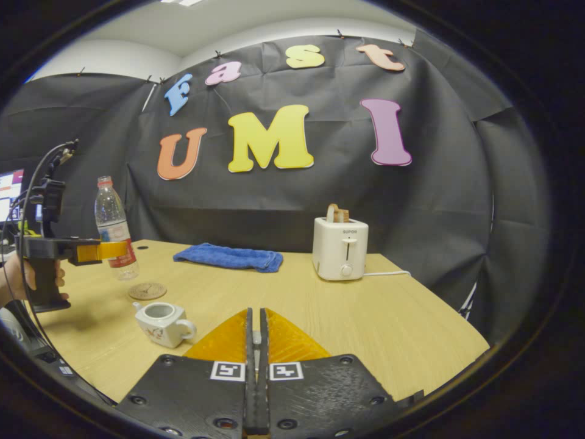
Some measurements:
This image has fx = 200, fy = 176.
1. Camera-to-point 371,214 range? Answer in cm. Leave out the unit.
64.0
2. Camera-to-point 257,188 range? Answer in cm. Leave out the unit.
72.8
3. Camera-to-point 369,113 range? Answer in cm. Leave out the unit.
56.3
